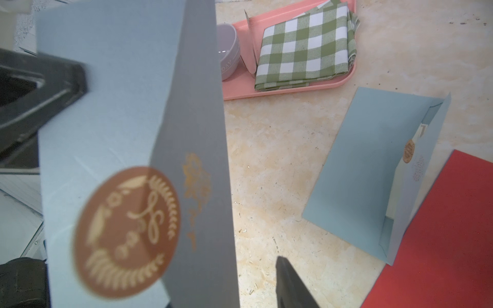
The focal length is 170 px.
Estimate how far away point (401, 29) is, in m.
0.283
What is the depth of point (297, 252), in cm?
24.2
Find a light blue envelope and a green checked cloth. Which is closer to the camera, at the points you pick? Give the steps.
Light blue envelope: pixel (348, 201), depth ≈ 23.7 cm
Green checked cloth: pixel (309, 45), depth ≈ 32.3 cm
Depths: 23.7 < 32.3
Closer to the camera: light blue envelope
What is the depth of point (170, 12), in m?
0.076
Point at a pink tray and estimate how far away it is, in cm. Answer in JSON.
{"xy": [238, 86], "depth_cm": 37.4}
